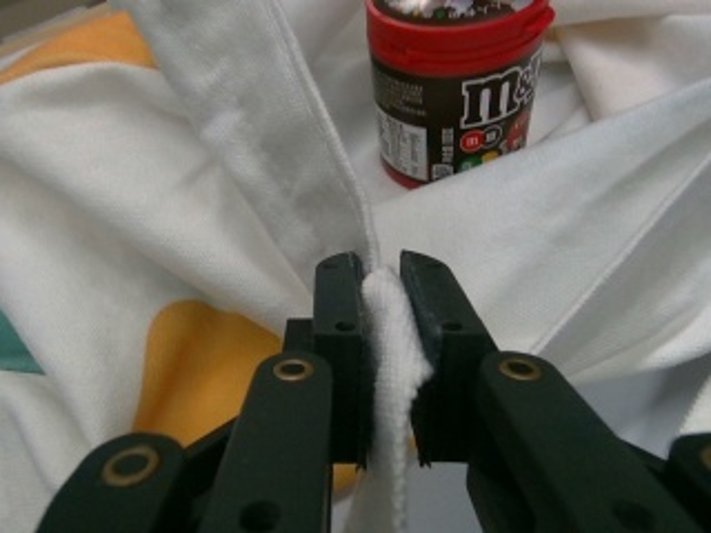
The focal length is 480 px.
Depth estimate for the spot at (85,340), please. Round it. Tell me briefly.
Maybe 12 cm.
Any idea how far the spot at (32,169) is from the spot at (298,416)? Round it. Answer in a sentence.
It comes to 11 cm.
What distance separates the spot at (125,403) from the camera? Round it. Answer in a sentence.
It's 12 cm away.
